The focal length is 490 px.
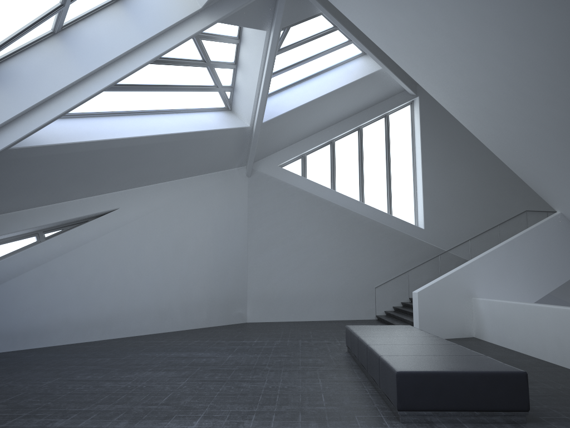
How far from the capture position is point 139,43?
11106 mm

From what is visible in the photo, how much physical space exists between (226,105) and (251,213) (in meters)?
4.24

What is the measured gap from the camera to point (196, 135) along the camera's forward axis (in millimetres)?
15389

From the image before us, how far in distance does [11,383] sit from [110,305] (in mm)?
5822

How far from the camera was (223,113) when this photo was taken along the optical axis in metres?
17.3

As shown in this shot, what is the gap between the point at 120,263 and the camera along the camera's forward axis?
45.9ft

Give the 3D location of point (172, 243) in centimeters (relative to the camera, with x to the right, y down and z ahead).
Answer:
(-358, 93, 1569)

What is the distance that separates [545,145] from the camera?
11676 mm

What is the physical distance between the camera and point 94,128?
1275 centimetres

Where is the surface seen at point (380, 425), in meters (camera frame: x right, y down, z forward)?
(1.06, 2.35, 5.49)

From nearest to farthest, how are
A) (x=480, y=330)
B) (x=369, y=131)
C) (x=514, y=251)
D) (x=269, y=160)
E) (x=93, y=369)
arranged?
(x=93, y=369) < (x=480, y=330) < (x=514, y=251) < (x=269, y=160) < (x=369, y=131)

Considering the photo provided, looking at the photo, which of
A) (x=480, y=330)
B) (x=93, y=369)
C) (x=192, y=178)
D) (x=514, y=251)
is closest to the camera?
(x=93, y=369)

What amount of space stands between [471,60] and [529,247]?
283 inches

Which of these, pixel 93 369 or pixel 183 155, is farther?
pixel 183 155

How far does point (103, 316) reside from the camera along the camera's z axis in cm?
1338

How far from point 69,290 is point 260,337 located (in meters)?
5.18

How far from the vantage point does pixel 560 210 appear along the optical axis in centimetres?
1555

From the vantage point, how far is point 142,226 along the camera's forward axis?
48.4 feet

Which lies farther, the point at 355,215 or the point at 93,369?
the point at 355,215

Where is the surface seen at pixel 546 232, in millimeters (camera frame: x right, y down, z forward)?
(8133, 563, 15362)

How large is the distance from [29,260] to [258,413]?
8331 millimetres

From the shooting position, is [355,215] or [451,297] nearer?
[451,297]

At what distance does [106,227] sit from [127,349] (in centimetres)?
380
